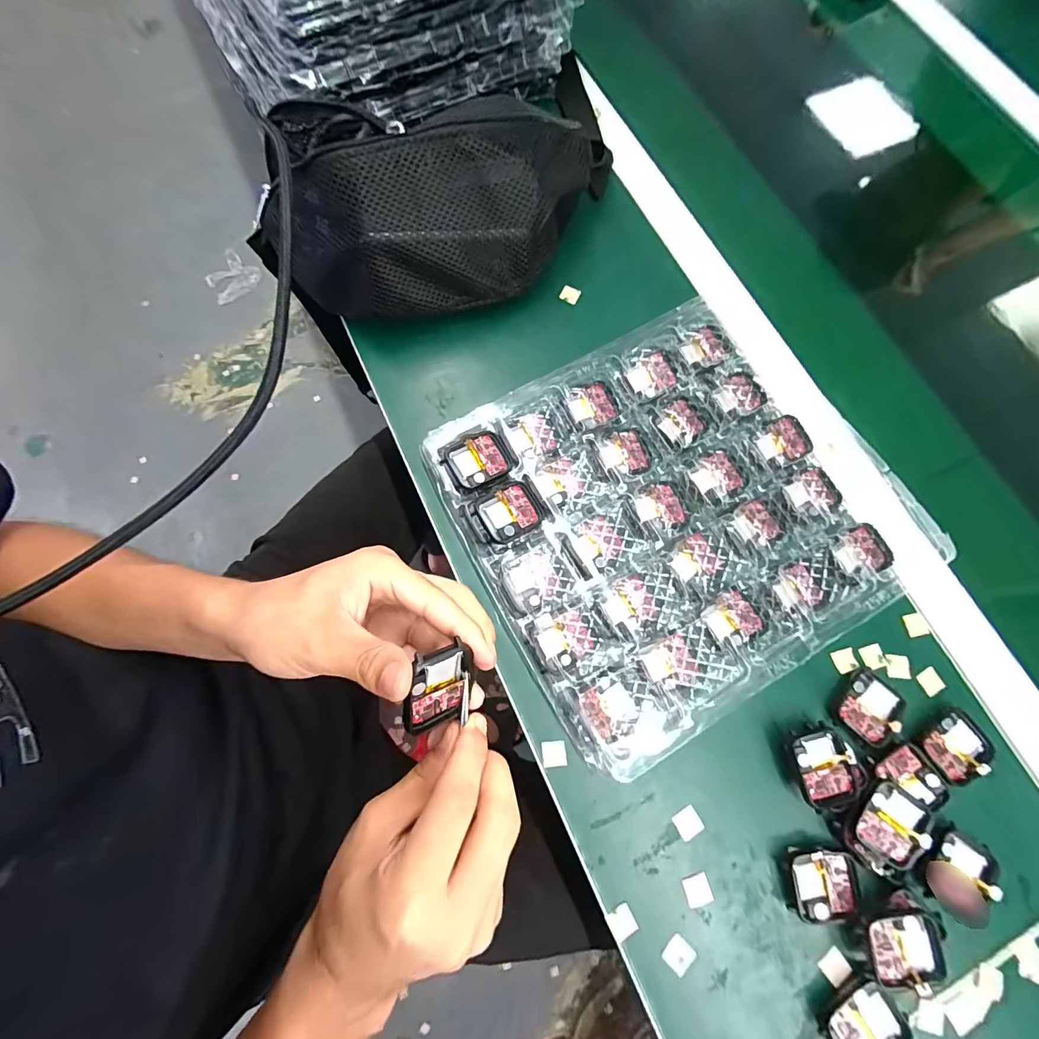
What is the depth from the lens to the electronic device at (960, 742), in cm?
29.6
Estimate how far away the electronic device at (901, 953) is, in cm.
26.1
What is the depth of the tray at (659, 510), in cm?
32.9
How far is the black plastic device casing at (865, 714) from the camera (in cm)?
30.6
